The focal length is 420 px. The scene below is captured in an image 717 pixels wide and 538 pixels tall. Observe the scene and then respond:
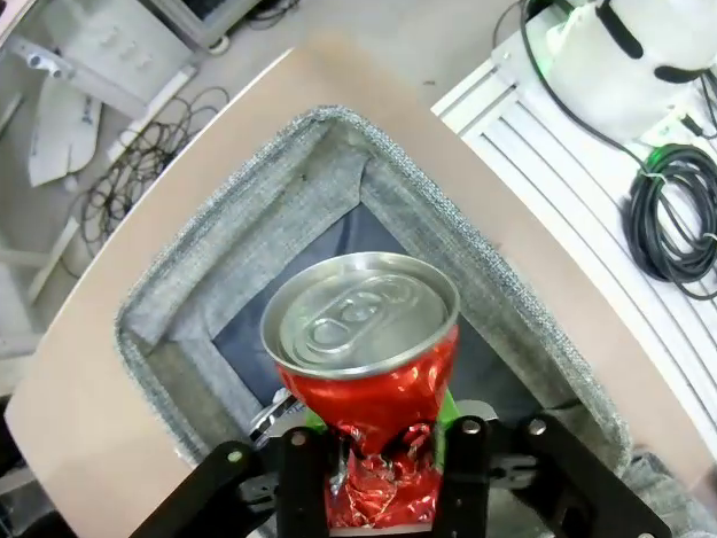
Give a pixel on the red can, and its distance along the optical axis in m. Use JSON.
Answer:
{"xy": [373, 373], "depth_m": 0.098}

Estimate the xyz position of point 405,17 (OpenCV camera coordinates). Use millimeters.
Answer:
(150, -809, 1167)

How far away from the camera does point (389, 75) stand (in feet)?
1.016

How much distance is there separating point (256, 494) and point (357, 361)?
0.045 meters

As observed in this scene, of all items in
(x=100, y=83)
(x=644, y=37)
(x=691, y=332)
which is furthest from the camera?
(x=100, y=83)

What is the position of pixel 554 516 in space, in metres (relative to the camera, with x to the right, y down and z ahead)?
(0.048, 0.060, 0.081)

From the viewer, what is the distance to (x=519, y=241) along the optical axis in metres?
0.284

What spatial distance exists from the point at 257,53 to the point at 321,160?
4.037 ft

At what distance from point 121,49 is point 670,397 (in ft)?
4.951

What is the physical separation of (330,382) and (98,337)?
0.349 m

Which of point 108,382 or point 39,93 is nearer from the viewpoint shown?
point 108,382

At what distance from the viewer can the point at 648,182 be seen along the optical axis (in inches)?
14.12

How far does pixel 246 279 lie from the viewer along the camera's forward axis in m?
0.301

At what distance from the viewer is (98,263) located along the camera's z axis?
350 mm

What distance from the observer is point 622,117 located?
0.342 meters

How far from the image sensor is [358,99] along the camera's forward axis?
0.312m

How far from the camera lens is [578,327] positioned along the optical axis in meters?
0.274

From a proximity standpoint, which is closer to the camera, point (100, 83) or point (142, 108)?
point (100, 83)
